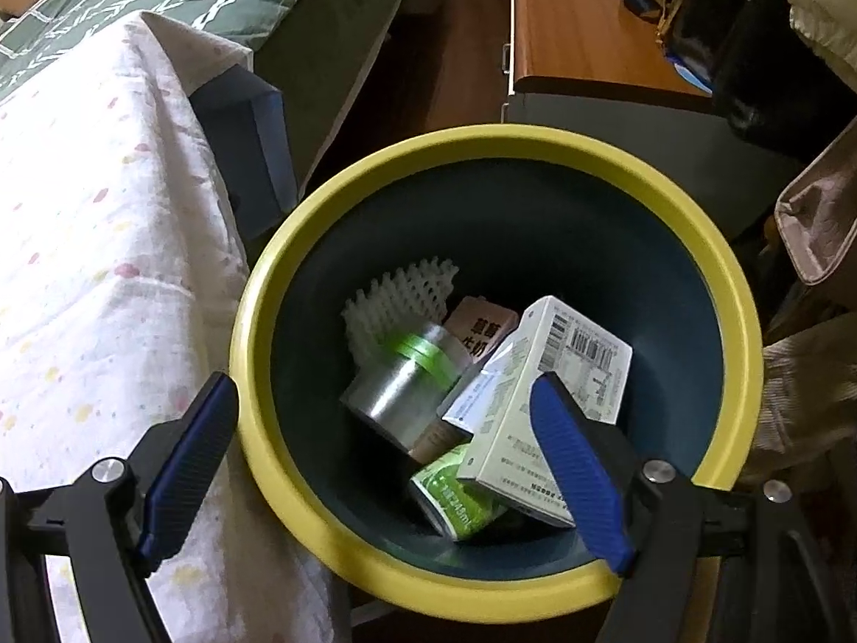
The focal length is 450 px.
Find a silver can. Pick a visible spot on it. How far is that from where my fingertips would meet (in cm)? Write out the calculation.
Where the fingertips would meet: pixel (386, 387), depth ≈ 12.9 cm
Silver can: pixel (399, 394), depth ≈ 26.4 cm
Forward = object depth − fingertip depth = 26.4 − 12.9 = 13.5 cm
Right of the fingertips ≈ 0.9 cm
Down from the fingertips ≈ 4.2 cm
Straight-line distance = √(forward² + right² + down²) = √(13.5² + 0.9² + 4.2²) = 14.2 cm
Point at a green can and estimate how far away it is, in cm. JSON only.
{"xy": [452, 499], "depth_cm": 23.4}
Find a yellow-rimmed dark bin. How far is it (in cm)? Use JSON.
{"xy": [534, 140], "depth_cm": 23.3}
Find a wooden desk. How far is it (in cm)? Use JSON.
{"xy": [584, 1], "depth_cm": 57.5}
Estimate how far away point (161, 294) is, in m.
0.169
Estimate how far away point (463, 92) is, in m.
1.484
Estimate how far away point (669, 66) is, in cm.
44.9
